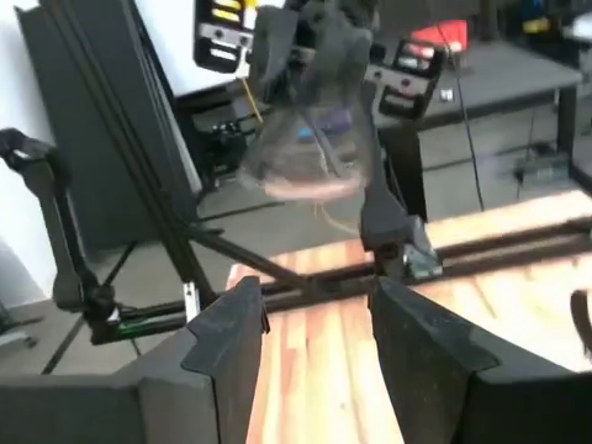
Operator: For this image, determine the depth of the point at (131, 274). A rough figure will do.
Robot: 2.78 metres
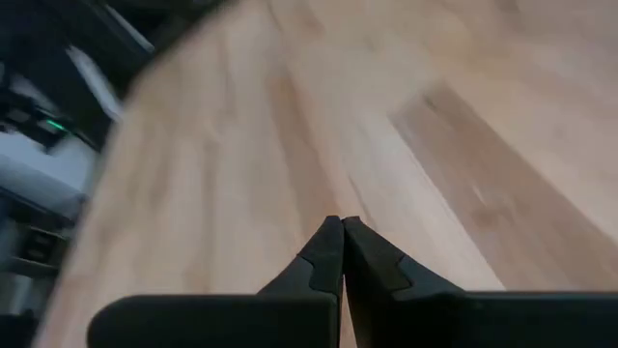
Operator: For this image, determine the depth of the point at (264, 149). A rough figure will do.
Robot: 0.29 metres
